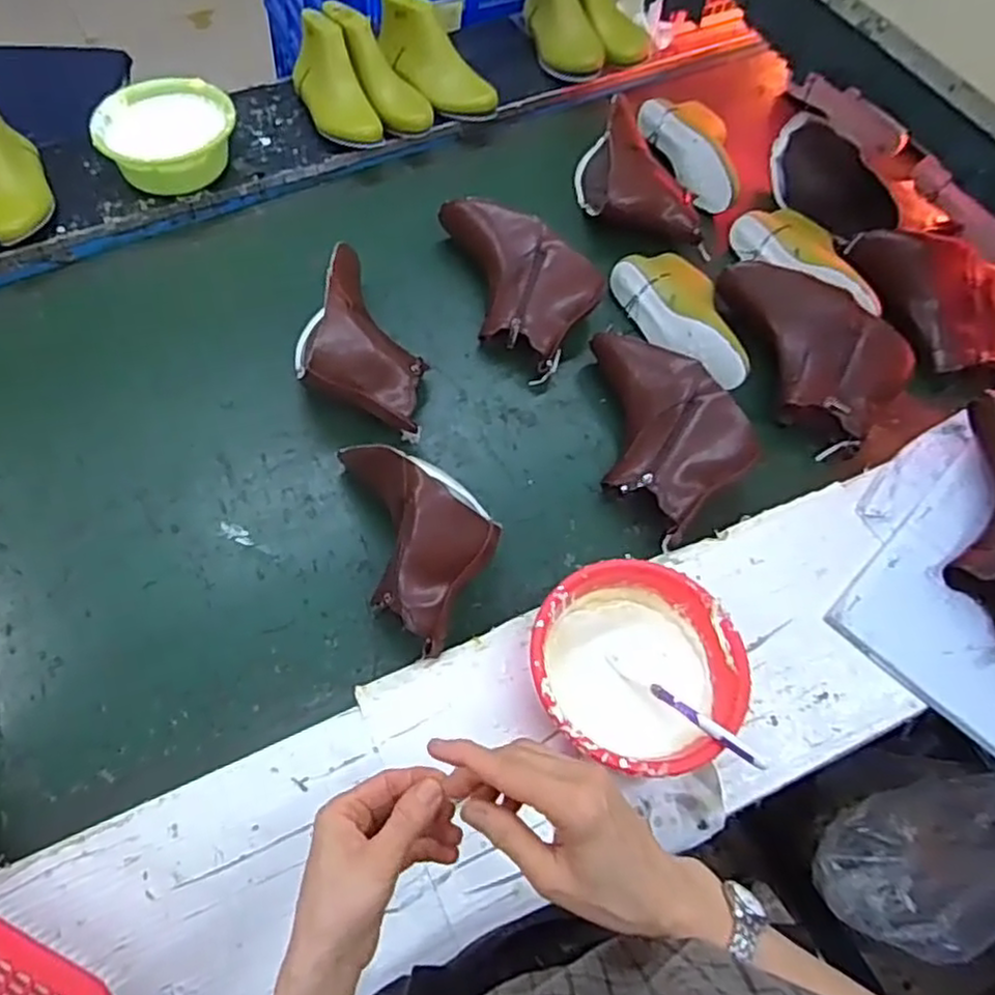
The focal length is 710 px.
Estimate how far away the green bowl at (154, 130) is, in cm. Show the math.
Endpoints: (89, 129), (234, 129)
True span ≈ 20.6 cm
Span in pixels = 234 − 89 = 145 px
Distance from the camera = focal length × true span / span in pixels = 710 × 20.6 / 145 = 100.9 cm
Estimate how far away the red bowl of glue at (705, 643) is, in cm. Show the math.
Endpoints: (529, 667), (750, 667)
True span ≈ 20.6 cm
Span in pixels = 750 − 529 = 221 px
Distance from the camera = focal length × true span / span in pixels = 710 × 20.6 / 221 = 66.2 cm
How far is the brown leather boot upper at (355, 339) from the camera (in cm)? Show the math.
Endpoints: (338, 243), (414, 440)
True span ≈ 25.4 cm
Span in pixels = √((414 − 338)² + (440 − 243)²) = 211 px
Distance from the camera = focal length × true span / span in pixels = 710 × 25.4 / 211 = 85.5 cm
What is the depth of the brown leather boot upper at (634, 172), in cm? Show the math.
Endpoints: (611, 103), (708, 258)
True span ≈ 25.7 cm
Span in pixels = √((708 − 611)² + (258 − 103)²) = 183 px
Distance from the camera = focal length × true span / span in pixels = 710 × 25.7 / 183 = 99.7 cm
